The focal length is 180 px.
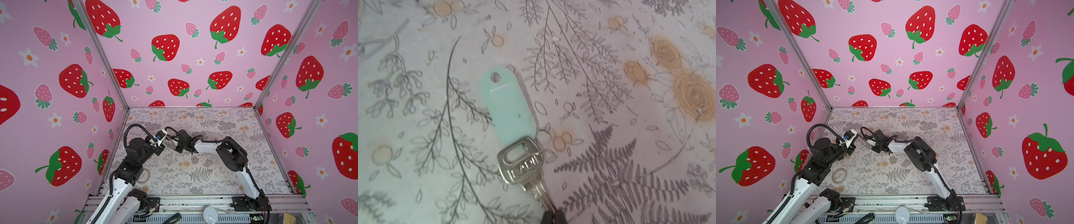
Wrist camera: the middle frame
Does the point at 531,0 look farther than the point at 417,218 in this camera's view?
Yes

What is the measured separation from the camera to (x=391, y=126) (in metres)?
0.105

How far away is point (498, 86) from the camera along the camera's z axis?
0.391 ft

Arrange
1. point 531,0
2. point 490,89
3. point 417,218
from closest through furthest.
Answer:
point 417,218, point 490,89, point 531,0

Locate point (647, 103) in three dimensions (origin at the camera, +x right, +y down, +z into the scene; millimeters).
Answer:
(84, -6, 129)

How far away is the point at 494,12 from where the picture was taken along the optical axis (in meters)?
0.137

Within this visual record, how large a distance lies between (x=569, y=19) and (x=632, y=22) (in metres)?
0.059

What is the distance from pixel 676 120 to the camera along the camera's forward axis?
12.8 centimetres

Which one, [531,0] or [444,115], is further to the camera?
[531,0]

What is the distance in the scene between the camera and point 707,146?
12.4 cm

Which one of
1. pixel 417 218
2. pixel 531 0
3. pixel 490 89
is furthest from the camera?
pixel 531 0

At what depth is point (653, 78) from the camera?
138mm

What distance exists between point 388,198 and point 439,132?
3.6 cm

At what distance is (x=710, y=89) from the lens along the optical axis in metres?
0.142

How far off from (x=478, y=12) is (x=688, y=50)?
181 millimetres

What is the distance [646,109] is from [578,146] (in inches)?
2.39

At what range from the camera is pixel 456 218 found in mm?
93

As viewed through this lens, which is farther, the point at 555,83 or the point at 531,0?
the point at 531,0

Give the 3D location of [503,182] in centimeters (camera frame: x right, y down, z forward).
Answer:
(-1.8, 3.7, 10.1)

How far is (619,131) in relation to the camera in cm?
11.9

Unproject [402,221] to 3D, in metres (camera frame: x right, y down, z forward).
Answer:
(-0.064, 0.050, 0.091)

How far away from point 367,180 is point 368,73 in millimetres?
56

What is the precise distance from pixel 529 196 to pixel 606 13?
14.9 centimetres
